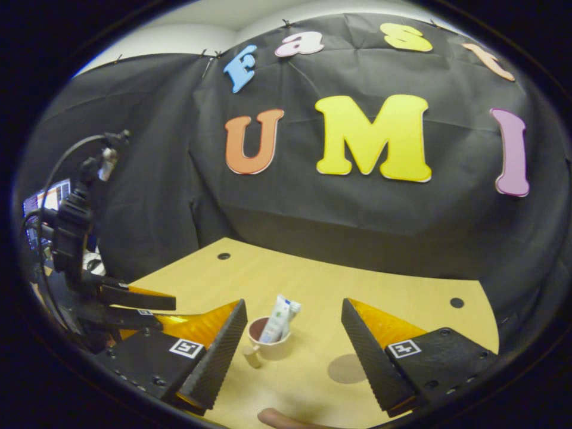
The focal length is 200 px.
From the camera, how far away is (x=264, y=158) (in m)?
0.702

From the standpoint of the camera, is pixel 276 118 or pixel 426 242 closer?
pixel 426 242

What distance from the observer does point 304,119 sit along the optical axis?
59.9cm

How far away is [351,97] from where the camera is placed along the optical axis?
49.1 centimetres

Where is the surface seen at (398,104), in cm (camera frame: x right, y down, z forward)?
(33.1, -38.2, 41.0)

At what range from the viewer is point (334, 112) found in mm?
537

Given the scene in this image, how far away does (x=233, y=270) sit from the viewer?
23.78 inches

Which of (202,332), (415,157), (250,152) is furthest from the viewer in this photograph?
(250,152)

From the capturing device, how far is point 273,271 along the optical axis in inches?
23.47

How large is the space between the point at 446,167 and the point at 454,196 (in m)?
0.097

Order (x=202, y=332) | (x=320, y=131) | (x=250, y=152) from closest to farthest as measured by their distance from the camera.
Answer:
(x=202, y=332), (x=320, y=131), (x=250, y=152)

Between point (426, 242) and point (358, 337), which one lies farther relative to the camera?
point (426, 242)

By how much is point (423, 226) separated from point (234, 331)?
0.554m

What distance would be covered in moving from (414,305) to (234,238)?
2.563 ft

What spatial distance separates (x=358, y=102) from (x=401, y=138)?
0.634 feet

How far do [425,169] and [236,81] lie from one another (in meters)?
0.935

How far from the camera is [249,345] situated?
1.038ft

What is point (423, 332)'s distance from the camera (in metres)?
0.067

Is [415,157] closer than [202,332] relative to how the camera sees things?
No

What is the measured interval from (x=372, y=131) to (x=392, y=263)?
18.66 inches

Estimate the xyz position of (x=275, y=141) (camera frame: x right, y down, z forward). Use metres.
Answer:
(-0.042, -0.308, 0.668)

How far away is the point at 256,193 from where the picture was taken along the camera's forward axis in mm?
748

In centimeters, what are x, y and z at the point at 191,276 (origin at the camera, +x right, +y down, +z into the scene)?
(-32.0, 23.3, 55.7)
